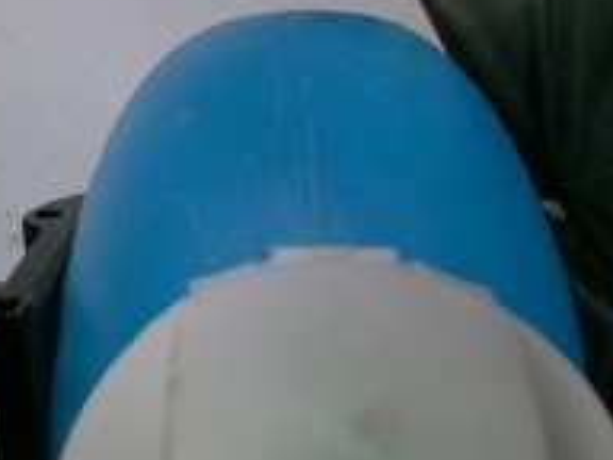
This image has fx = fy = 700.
Input: Say which is more distant from the camera: the surface at 445,253 or the surface at 528,30. Tell me briefly.
Output: The surface at 528,30, by depth.
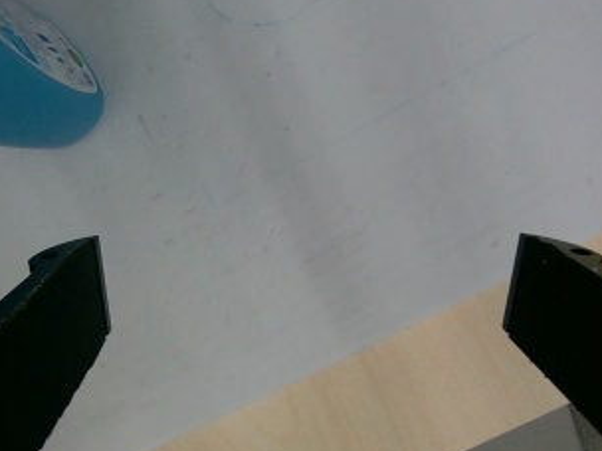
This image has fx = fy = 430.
Input: Say which is more distant from the camera: the surface at 30,105 or the surface at 175,184. Tell me briefly.
Output: The surface at 175,184, by depth.
